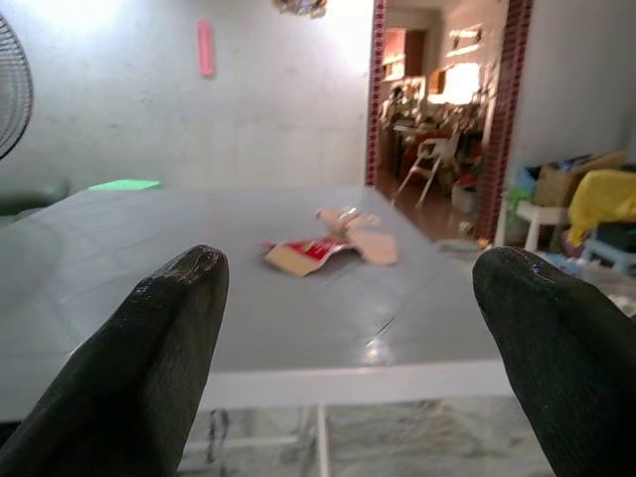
The camera sees the spot at pixel (323, 285) at a depth of 50.5 centimetres.
The spot at pixel (506, 283) appears at a camera distance of 8.7 centimetres.
In camera coordinates, the spot at pixel (411, 237) has a depth of 70.2 centimetres.
The spot at pixel (201, 283) appears at a camera distance of 7.8 centimetres.
